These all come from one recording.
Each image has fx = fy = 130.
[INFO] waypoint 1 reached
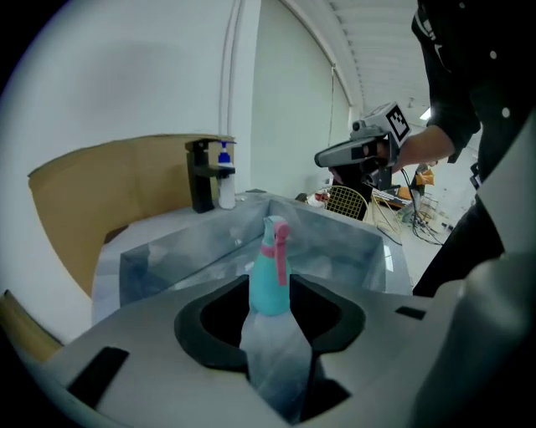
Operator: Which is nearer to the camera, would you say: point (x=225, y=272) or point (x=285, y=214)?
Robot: Point (x=225, y=272) is the nearer one.
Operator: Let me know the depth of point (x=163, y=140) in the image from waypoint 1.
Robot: Its depth is about 24.8 cm.
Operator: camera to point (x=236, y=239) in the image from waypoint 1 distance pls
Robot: Maybe 36.6 cm.
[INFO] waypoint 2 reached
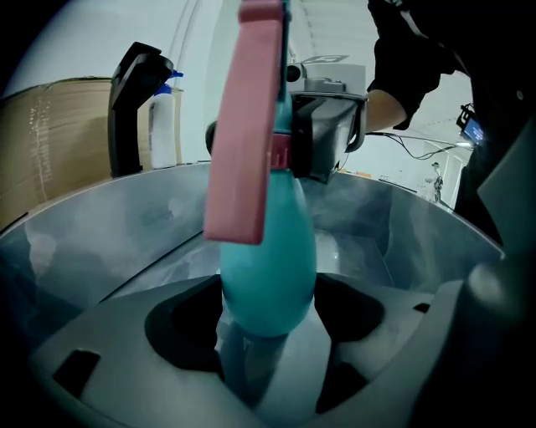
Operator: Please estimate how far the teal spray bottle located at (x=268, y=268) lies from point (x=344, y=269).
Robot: They're about 15.9 cm apart.
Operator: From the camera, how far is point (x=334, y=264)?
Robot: It's about 17.1 cm away.
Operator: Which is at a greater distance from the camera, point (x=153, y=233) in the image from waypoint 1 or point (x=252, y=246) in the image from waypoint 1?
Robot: Point (x=252, y=246) in the image from waypoint 1 is more distant.
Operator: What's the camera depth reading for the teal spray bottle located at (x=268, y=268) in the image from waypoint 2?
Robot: Depth: 5.9 cm.
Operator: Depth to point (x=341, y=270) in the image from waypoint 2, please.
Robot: About 15.8 cm from the camera.
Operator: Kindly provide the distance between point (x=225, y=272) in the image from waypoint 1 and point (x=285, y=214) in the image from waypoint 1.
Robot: The distance is about 24.7 cm.
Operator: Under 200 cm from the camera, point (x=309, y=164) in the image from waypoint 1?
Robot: yes
